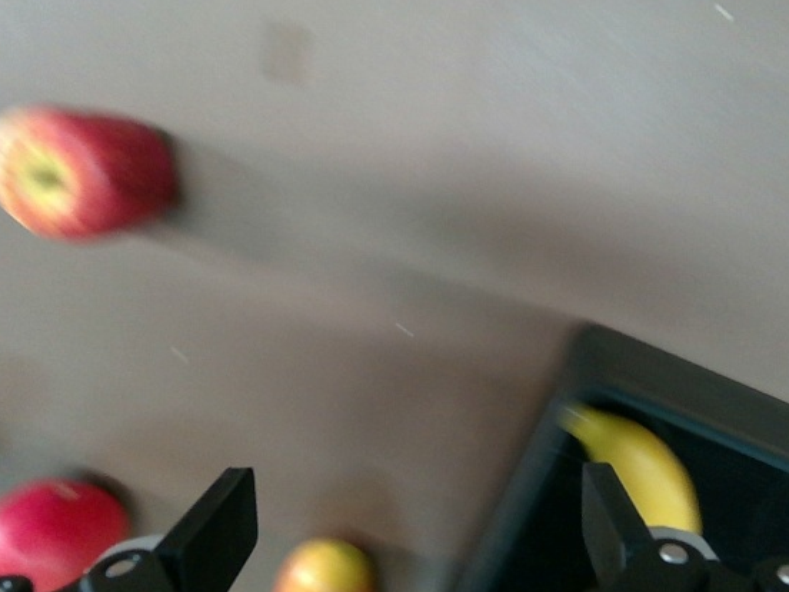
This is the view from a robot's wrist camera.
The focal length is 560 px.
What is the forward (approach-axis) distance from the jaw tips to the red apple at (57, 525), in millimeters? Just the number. 156
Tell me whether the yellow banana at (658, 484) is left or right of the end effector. right
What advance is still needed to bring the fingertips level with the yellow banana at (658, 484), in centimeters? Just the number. 11.0
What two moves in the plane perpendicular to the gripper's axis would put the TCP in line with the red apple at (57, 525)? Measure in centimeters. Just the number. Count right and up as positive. -23.0, -10.6
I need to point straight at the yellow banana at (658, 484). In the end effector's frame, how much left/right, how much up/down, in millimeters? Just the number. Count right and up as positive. 111, -57
